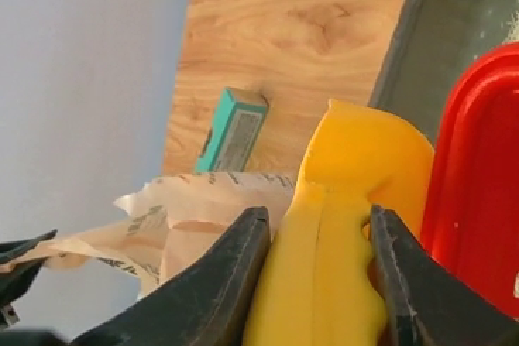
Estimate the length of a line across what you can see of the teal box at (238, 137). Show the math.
Actual size ≈ 5.7 cm
Edges: (212, 127), (254, 143)
Size in pixels = √((254 − 212)² + (143 − 127)²) = 45 px
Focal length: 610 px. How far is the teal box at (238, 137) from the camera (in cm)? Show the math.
Depth = focal length × actual size / size in pixels = 610 × 5.7 / 45 = 77.3 cm
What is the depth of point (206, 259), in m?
0.109
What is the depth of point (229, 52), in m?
0.871
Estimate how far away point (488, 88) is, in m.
0.176
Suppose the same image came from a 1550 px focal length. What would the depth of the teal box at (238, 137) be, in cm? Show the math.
Depth = focal length × actual size / size in pixels = 1550 × 5.7 / 45 = 196.3 cm
